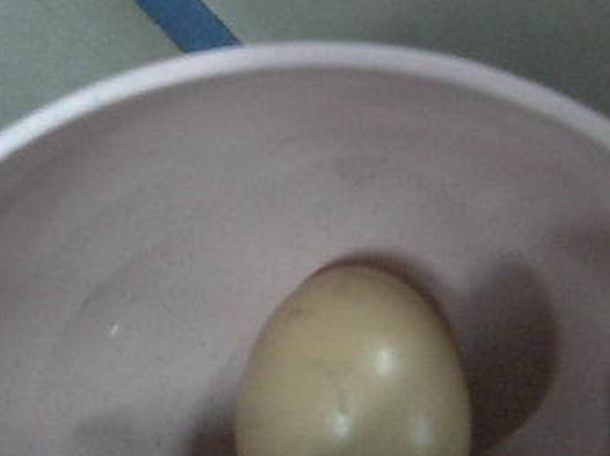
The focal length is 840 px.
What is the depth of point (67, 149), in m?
0.117
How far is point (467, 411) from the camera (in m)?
0.148
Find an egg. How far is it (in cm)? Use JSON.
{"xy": [352, 426], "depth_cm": 14.1}
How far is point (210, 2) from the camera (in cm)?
17.2
